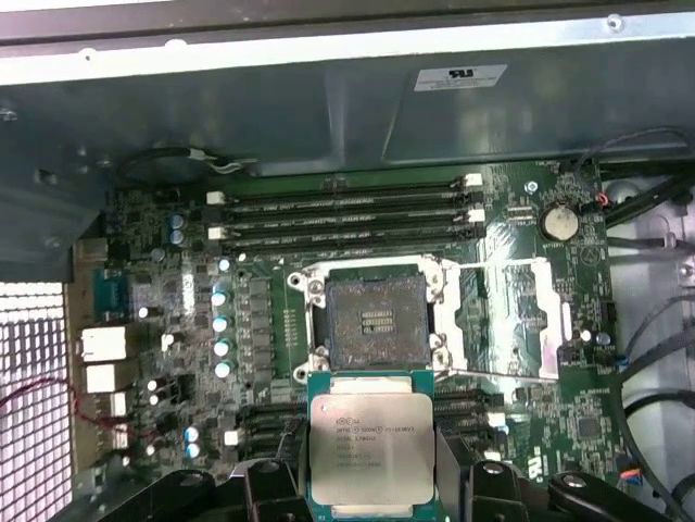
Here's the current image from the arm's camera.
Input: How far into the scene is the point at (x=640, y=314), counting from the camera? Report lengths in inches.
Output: 10.6 inches or so.
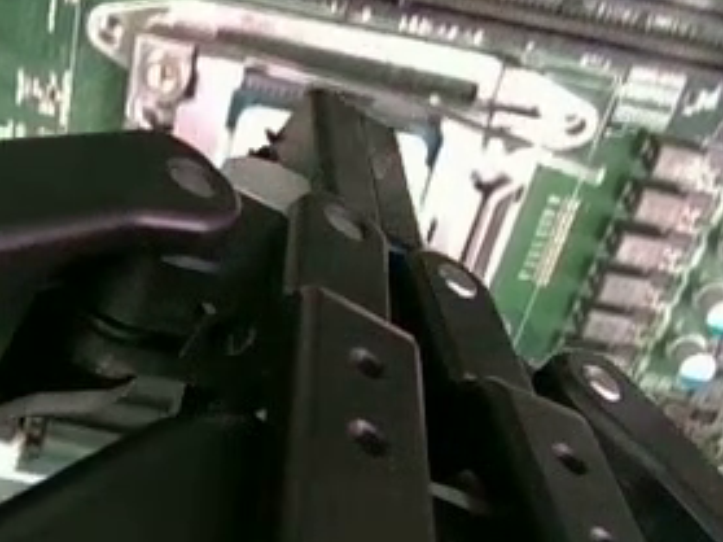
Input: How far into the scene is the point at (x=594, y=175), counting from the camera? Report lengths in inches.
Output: 8.6 inches or so.
